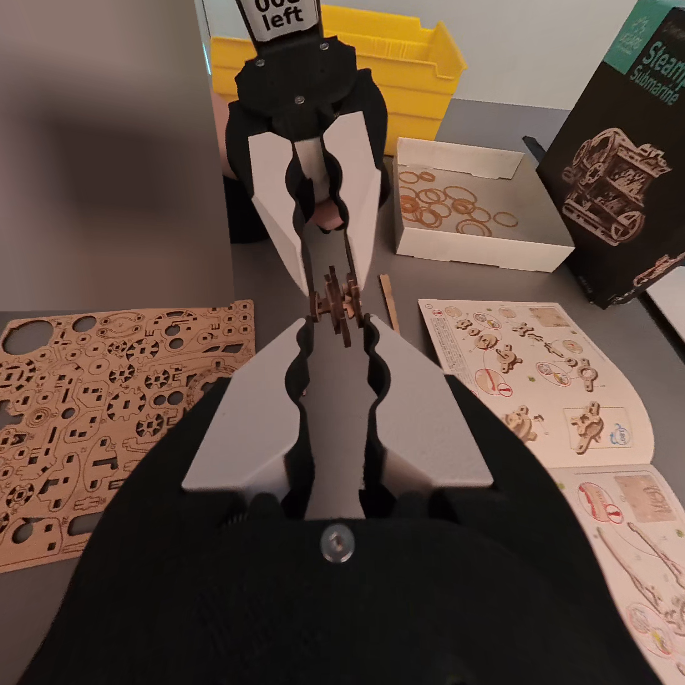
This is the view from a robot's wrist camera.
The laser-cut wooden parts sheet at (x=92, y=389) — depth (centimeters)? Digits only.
19.7
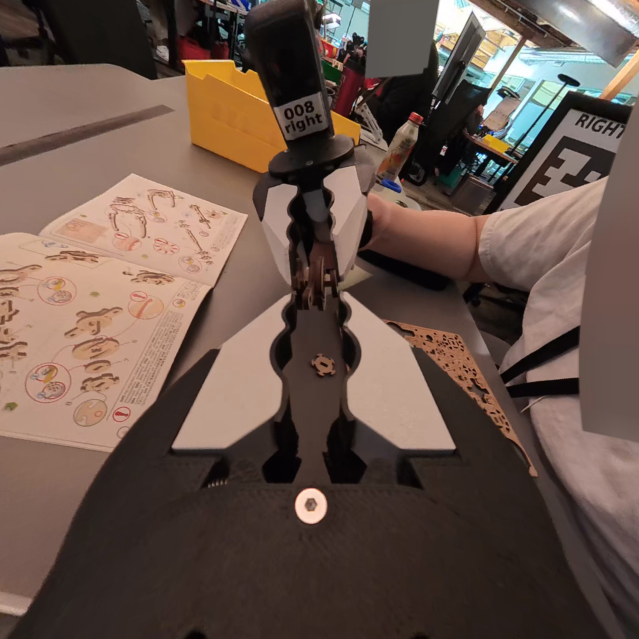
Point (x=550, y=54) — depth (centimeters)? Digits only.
467.9
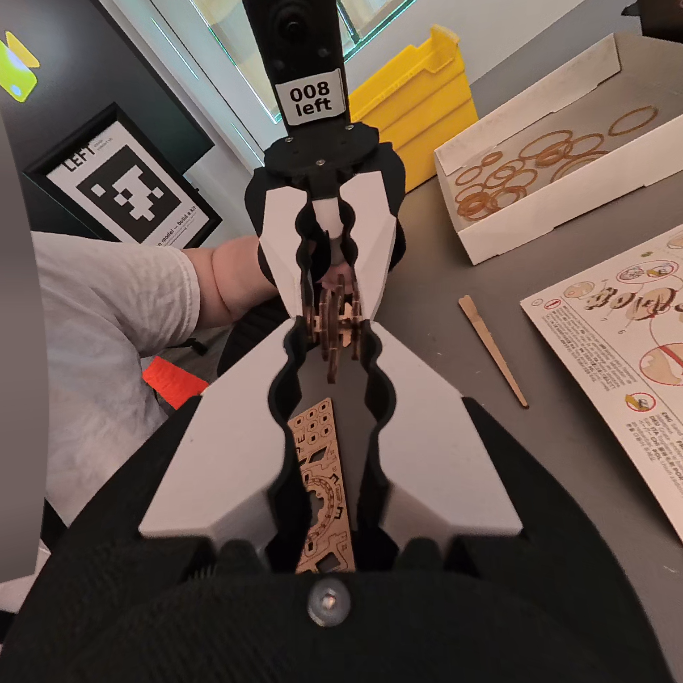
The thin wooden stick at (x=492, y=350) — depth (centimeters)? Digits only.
21.9
